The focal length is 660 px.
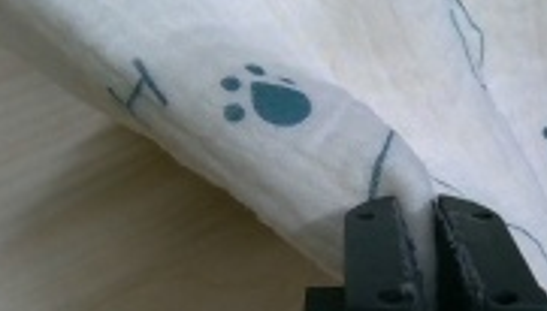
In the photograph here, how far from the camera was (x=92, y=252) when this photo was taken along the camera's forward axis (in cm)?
20.2

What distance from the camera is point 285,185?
0.337 ft

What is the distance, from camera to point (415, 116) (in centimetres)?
14.0

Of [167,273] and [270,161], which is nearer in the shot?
[270,161]

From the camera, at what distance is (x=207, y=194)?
8.76 inches

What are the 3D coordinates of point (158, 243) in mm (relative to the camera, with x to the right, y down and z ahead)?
(-35, 28, 209)

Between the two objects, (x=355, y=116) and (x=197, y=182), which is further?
(x=197, y=182)

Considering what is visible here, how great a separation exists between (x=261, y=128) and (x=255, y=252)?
0.390 feet

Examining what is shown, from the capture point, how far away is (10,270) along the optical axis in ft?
0.636

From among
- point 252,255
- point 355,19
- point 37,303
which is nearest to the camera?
point 355,19

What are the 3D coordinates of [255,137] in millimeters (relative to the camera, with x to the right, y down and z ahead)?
(-2, -3, 100)

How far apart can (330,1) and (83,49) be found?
2.20 inches

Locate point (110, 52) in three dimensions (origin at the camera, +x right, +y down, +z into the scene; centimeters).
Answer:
(-2.4, -1.5, 10.4)

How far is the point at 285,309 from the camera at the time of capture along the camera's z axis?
20.6 centimetres

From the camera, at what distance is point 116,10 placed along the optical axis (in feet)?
0.346

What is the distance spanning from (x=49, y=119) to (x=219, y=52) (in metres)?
0.135

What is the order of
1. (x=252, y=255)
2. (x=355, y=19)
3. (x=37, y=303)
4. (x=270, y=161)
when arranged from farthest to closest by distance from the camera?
1. (x=252, y=255)
2. (x=37, y=303)
3. (x=355, y=19)
4. (x=270, y=161)

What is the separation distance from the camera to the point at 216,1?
11.4 centimetres

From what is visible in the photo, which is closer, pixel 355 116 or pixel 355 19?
pixel 355 116

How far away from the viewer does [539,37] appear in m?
0.173

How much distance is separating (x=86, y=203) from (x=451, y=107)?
0.120 metres

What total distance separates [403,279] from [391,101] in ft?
0.223

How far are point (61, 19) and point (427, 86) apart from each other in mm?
75
